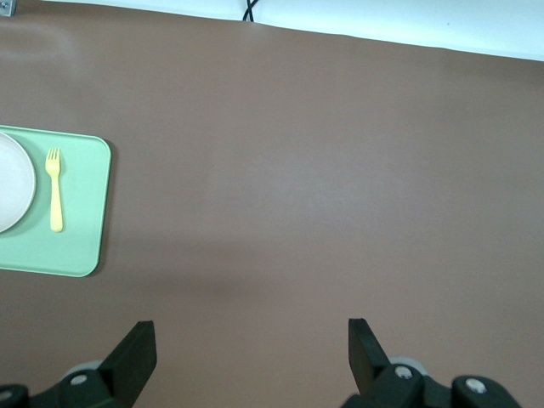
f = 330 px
the spot at x=195, y=34 distance from viewpoint - 62.7 cm
the spot at x=473, y=326 depth from viewpoint - 62.5 cm
nearer the camera, the spot at x=510, y=388 or the spot at x=392, y=395 - the spot at x=392, y=395
camera depth of the spot at x=168, y=266 - 61.7 cm
